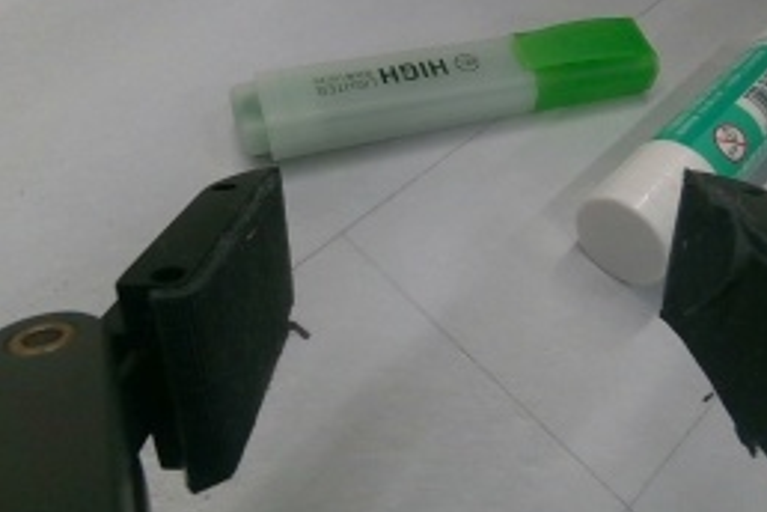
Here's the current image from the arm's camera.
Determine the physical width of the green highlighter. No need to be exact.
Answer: Roughly 2 cm
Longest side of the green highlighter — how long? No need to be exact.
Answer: Roughly 12 cm
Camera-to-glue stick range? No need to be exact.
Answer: Roughly 15 cm
